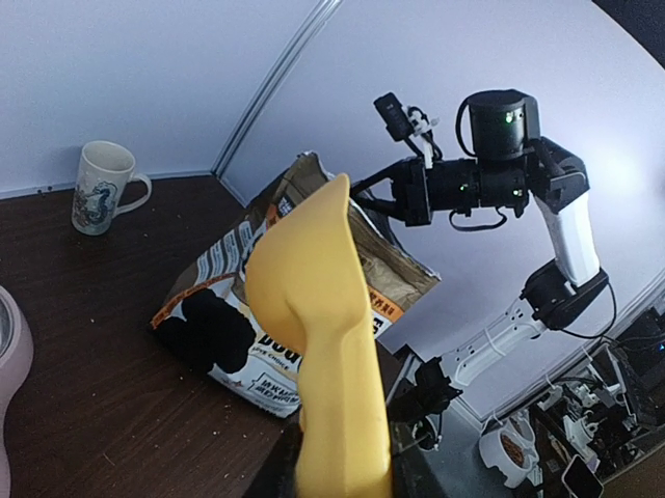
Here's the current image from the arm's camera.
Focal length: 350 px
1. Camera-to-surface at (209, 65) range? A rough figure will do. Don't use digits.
sixty-three centimetres
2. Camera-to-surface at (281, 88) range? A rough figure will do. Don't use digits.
eighty-three centimetres
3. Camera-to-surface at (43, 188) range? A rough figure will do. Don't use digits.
forty-seven centimetres
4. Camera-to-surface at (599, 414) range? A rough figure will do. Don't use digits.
one hundred one centimetres
